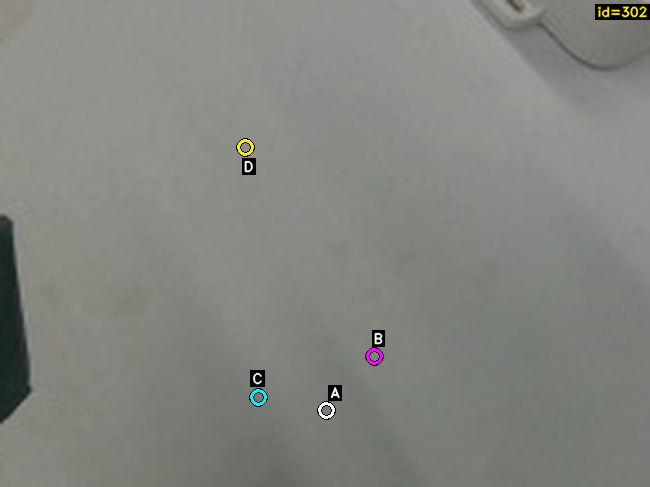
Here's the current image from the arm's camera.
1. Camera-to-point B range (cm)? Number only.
16.3
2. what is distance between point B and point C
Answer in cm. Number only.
2.6
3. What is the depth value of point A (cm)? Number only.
15.7
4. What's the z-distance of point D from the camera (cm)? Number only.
18.0
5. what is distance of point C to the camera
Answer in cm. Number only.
15.7
